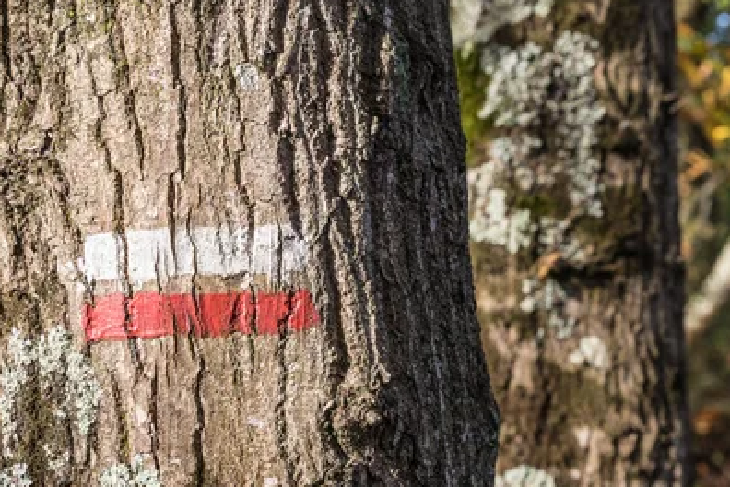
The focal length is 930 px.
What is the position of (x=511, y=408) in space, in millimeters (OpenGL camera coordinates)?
(339, -382, -2157)

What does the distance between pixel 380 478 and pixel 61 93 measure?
574mm

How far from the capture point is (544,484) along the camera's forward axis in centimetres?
213

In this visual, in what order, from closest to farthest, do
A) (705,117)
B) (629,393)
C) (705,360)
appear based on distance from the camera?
(629,393) → (705,117) → (705,360)

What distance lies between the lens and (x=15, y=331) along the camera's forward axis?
1094 mm

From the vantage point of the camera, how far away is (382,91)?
111 cm

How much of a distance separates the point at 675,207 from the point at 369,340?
57.1 inches

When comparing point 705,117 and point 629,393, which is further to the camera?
point 705,117

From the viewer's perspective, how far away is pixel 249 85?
104cm

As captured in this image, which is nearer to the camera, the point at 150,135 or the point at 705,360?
the point at 150,135

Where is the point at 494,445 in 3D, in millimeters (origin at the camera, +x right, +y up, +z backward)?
(170, -265, -1219)

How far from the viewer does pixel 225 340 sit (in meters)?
1.03

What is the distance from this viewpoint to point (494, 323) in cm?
219

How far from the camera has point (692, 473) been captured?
7.35ft

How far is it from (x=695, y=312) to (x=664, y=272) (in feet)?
11.1

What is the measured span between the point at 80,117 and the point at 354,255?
35cm

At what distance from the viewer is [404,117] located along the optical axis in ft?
3.72

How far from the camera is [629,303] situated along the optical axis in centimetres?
216

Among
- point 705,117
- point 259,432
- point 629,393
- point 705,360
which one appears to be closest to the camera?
point 259,432

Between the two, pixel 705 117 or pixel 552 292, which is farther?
pixel 705 117

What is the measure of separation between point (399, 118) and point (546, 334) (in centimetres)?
116

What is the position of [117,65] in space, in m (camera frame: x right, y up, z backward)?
(-0.28, 0.20, -1.05)

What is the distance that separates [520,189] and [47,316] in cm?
136
